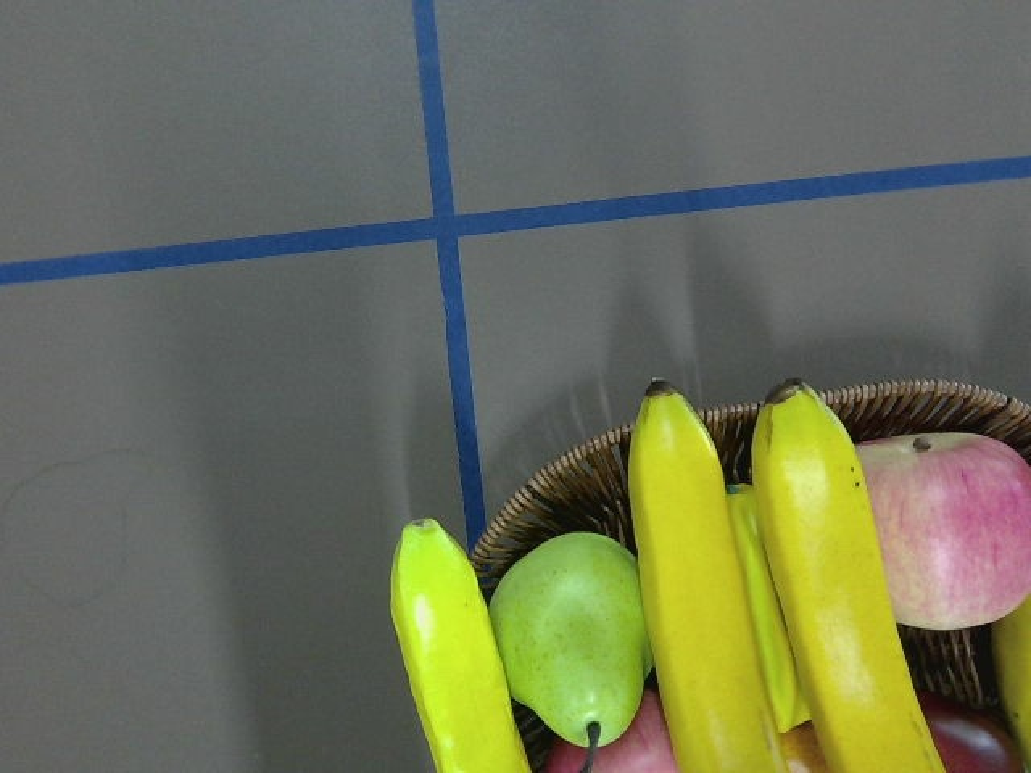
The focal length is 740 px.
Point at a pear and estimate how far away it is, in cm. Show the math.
Location: (566, 635)
Edge pixels: (499, 654), (645, 631)
Span in the image = sqrt((645 - 499)^2 + (654 - 631)^2) = 148 px
Real span ≈ 5.8 cm
Depth = focal length * real span / span in the image = 740 * 5.8 / 148 = 29.0 cm
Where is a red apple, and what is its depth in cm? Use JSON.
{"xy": [952, 524], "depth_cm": 26.7}
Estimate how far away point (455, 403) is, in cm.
35.5
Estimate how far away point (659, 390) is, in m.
0.29
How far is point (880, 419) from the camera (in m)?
0.33
